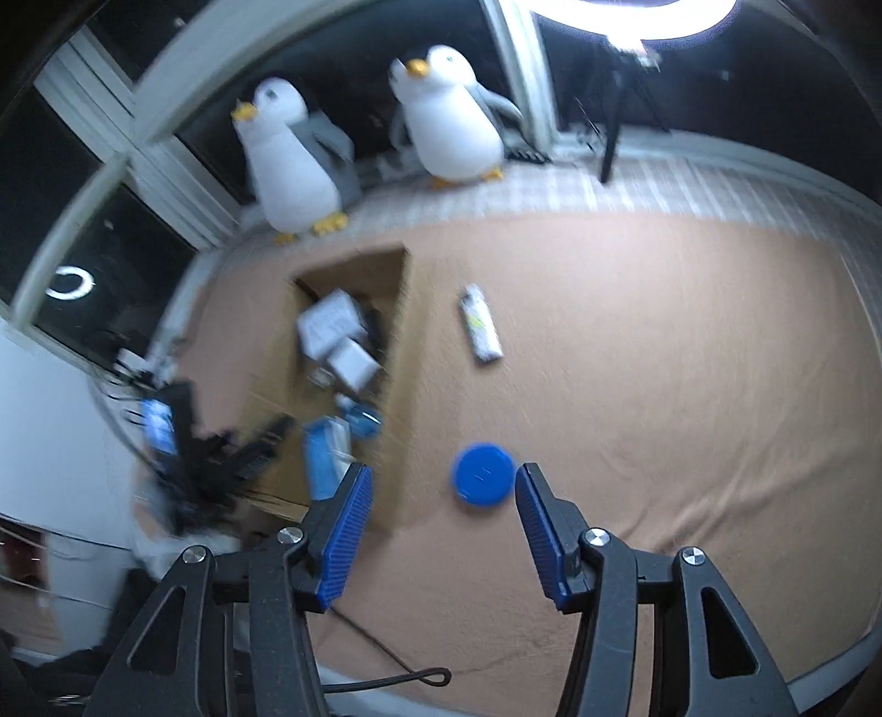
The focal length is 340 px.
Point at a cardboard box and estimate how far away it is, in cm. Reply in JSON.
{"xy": [381, 274], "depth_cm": 35.2}
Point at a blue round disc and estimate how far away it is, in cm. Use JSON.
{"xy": [482, 469], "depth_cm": 25.9}
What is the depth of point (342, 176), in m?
0.44
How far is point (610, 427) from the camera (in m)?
0.25
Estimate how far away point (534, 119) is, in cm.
35.8
